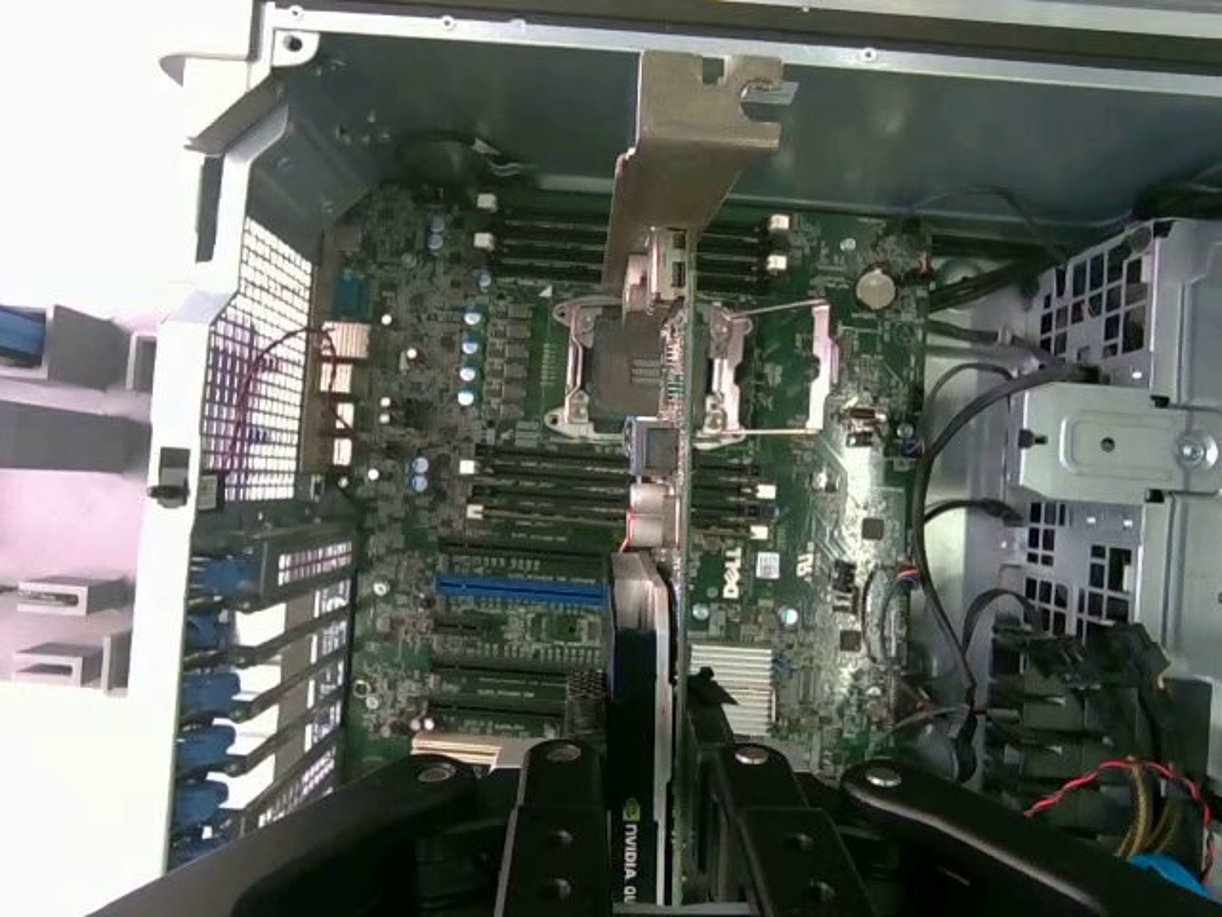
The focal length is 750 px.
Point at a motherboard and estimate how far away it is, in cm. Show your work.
Position in the image: (493, 438)
Edge pixels: (337, 479), (907, 479)
Size in pixels = 907 - 337 = 570 px
True size ≈ 29.0 cm
Depth = focal length · true size / size in pixels = 750 · 29.0 / 570 = 38.2 cm
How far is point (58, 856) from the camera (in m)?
0.400
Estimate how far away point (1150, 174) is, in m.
0.321
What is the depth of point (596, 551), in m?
0.385
